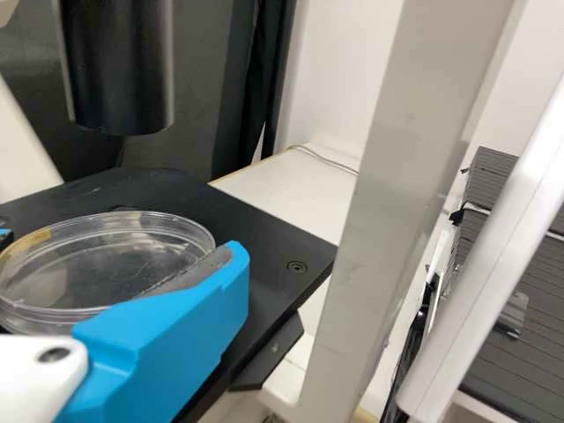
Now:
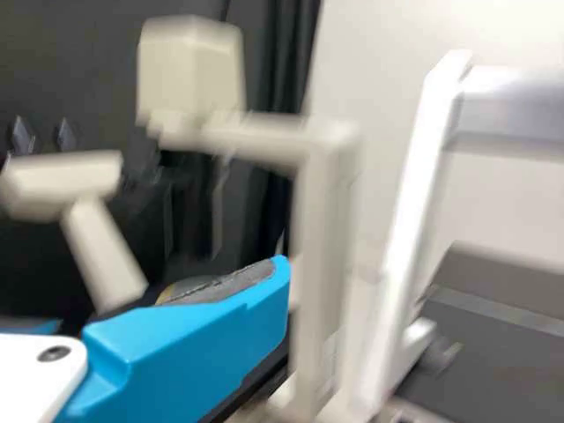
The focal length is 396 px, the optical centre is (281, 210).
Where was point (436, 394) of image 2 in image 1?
[518, 360]
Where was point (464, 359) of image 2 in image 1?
[540, 302]
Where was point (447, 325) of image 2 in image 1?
hidden
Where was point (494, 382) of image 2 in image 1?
out of view
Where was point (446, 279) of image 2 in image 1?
[487, 185]
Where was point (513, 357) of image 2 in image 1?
out of view
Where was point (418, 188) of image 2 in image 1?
out of view
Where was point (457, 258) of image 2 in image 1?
[493, 159]
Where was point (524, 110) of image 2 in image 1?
out of view
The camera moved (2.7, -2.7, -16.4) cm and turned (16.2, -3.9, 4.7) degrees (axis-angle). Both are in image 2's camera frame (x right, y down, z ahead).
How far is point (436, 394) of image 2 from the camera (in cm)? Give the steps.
In image 1: (518, 360)
Lens distortion: small
With the camera's turn undone = (518, 360) rotated by (-16.2, 3.9, -4.7) degrees = (620, 493)
Disparity in x = 620 − 436 = 184 px
Pixels from centre = 620 − 281 = 339 px
Depth = (focal length × move right − pixels from centre × move ahead) ÷ disparity = (396 × 2.7 − 339 × (-16.4)) ÷ 184 = (1069.2 − (-5559.6)) ÷ 184 = 6628.8 ÷ 184 = 36.0 cm
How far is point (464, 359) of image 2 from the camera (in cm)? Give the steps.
In image 1: (540, 302)
Lens distortion: small
With the camera's turn undone = (540, 302) rotated by (-16.2, 3.9, -4.7) degrees = (626, 413)
Disparity in x = 626 − 464 = 162 px
Pixels from centre = 626 − 281 = 345 px
Depth = (focal length × move right − pixels from centre × move ahead) ÷ disparity = (396 × 2.7 − 345 × (-16.4)) ÷ 162 = (1069.2 − (-5658)) ÷ 162 = 6727.2 ÷ 162 = 41.5 cm
